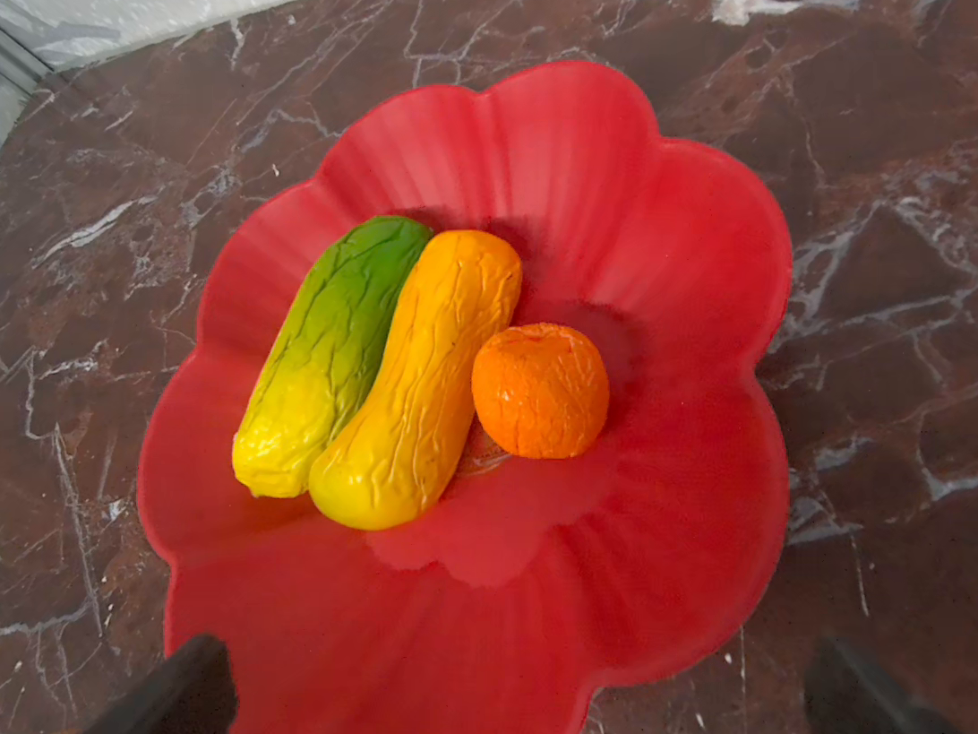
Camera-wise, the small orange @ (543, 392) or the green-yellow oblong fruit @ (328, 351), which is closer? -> The small orange.
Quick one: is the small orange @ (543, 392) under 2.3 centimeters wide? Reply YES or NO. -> NO.
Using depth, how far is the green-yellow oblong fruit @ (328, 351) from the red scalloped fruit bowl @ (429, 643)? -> 10.7 centimeters.
